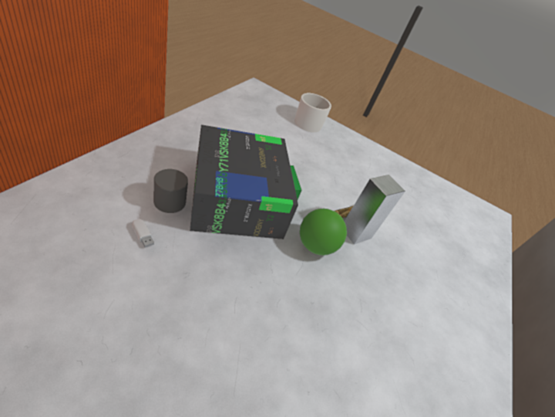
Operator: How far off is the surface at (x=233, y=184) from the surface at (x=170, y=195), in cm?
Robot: 9
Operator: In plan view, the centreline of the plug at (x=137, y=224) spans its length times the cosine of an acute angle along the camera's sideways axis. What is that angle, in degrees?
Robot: 53
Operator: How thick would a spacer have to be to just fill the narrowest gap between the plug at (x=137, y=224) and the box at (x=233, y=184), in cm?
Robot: 5
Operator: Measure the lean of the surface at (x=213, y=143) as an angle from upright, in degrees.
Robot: 90
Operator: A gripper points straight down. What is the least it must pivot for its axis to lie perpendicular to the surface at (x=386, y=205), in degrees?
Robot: 90
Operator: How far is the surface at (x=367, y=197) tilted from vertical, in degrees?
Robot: 0
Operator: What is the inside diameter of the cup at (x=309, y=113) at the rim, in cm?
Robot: 6
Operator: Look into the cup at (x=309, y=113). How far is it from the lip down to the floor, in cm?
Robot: 5
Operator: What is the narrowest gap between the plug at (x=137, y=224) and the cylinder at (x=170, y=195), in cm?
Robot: 3
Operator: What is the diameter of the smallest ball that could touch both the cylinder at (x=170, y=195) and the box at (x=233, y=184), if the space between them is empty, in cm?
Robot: 1
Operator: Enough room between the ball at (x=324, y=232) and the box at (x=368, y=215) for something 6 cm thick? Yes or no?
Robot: no
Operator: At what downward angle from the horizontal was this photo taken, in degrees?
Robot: 43
